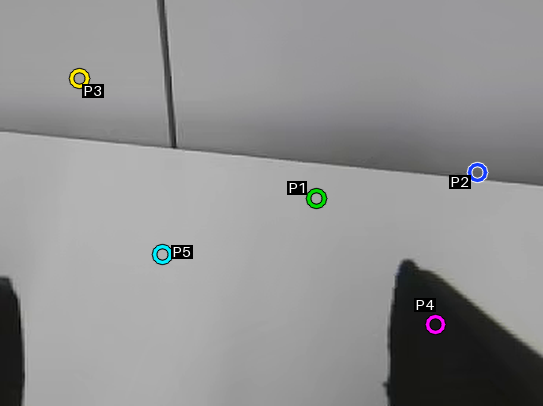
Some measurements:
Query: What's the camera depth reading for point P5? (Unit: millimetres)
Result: 414 mm
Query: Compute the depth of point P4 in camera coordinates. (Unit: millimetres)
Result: 109 mm
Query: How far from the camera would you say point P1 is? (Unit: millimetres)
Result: 444 mm
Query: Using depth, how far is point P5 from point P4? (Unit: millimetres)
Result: 318 mm
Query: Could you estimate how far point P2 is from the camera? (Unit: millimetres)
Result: 503 mm
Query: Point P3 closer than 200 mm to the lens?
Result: No
